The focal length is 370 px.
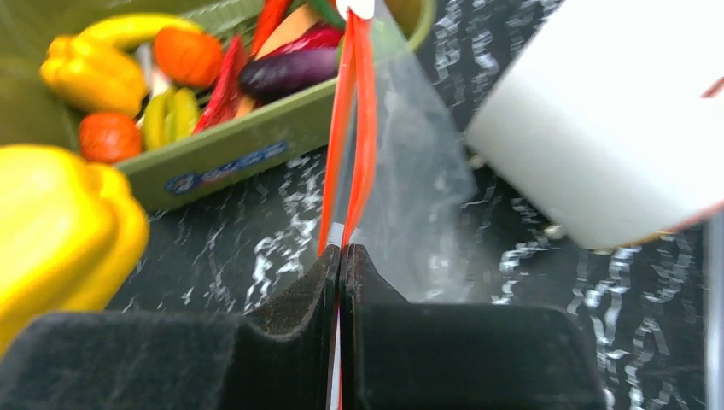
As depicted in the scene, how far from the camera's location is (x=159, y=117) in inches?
15.09

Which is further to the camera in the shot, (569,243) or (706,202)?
(569,243)

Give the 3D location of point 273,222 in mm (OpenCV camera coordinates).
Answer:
(-104, 16, 433)

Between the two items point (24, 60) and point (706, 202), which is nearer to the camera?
point (706, 202)

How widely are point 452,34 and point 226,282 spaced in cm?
43.8

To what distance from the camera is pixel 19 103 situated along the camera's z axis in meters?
0.333

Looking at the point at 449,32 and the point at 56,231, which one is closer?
the point at 56,231

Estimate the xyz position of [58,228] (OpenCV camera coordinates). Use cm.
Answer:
(-9.7, 0.6, 11.7)

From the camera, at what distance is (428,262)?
432 millimetres

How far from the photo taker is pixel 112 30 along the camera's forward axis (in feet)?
1.335

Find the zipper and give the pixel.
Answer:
[365,111]

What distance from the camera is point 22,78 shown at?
0.352m

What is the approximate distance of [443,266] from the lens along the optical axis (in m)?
0.432

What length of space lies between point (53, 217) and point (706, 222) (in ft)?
2.094

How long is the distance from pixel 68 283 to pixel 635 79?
326 mm

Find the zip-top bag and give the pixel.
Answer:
(411,179)

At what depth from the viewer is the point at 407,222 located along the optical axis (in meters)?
0.436

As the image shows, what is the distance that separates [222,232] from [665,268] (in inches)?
21.01

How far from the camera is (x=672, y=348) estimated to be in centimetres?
42.4
